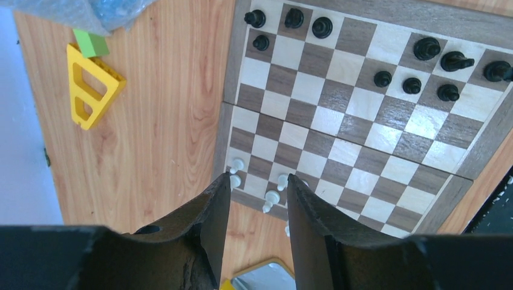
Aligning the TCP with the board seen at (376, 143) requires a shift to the right.
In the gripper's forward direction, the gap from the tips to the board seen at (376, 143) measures 4 inches.
